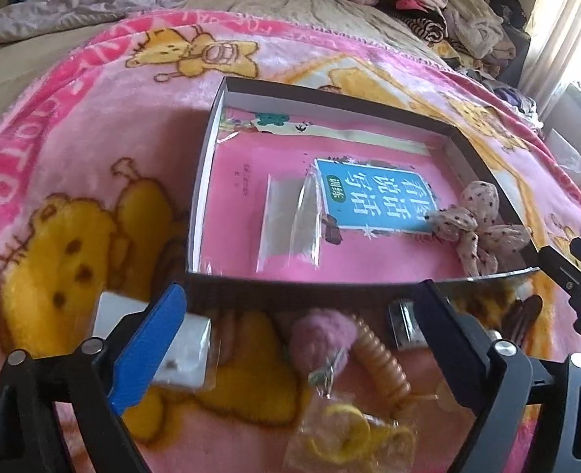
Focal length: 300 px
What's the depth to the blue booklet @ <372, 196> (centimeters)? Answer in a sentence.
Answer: The blue booklet @ <372, 196> lies at roughly 26 cm from the camera.
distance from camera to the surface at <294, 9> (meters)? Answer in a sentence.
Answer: In this image, the depth of the surface at <294, 9> is roughly 0.80 m.
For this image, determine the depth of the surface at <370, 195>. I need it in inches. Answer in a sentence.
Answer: The surface at <370, 195> has a depth from the camera of 10 in.
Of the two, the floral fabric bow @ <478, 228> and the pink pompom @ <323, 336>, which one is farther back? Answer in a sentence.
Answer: Comparing the floral fabric bow @ <478, 228> with the pink pompom @ <323, 336>, the object at greater depth is the floral fabric bow.
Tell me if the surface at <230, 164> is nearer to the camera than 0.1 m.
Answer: no
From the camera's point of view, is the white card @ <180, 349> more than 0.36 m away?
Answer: no
